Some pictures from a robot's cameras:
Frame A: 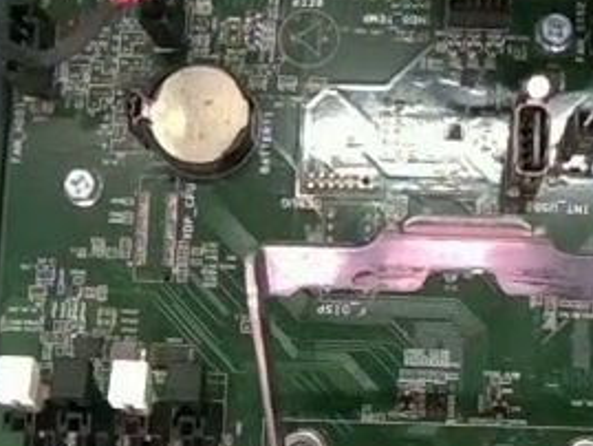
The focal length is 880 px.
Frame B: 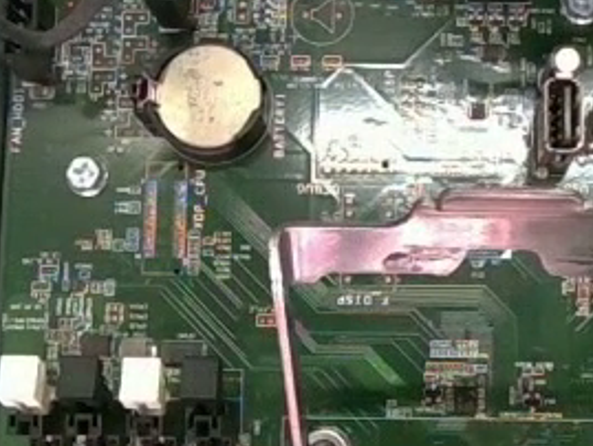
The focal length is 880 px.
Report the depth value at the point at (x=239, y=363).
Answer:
6.5 in
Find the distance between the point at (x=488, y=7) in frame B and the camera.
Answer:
6.9 in
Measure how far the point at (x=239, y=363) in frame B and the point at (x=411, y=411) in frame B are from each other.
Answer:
1.3 in
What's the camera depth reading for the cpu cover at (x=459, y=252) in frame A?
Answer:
6.8 in
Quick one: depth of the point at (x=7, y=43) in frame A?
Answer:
6.8 in
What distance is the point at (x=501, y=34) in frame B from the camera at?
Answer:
6.8 in
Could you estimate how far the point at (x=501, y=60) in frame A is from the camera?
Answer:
7.2 in
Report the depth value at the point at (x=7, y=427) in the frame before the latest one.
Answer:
6.7 in
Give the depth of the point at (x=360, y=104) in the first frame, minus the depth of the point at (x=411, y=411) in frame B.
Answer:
1.0 in
